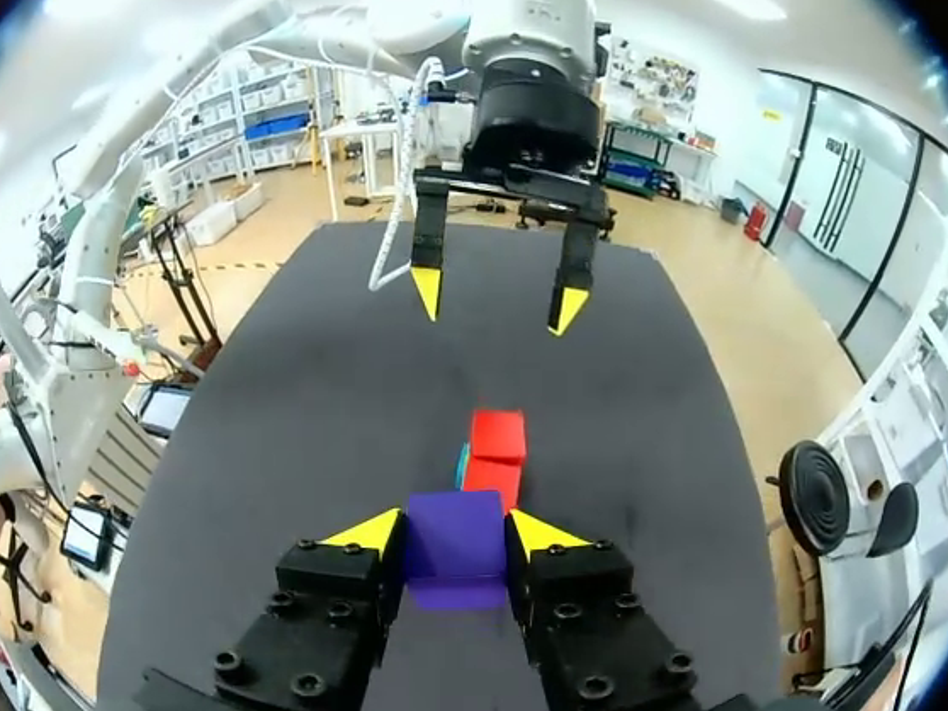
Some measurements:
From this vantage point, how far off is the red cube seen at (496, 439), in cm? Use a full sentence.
The range from the camera to the red cube seen at (496, 439) is 20.3 centimeters.
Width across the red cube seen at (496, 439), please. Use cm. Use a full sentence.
A grasp on the red cube seen at (496, 439) requires a jaw opening of about 3.0 centimeters.
